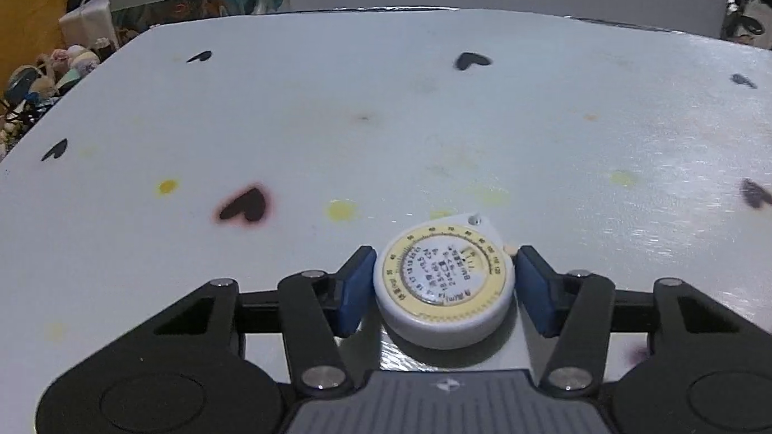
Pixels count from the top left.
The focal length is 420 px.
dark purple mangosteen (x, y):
not in the image
white table (x, y):
(504, 114)
can see the round white tape measure:
yes
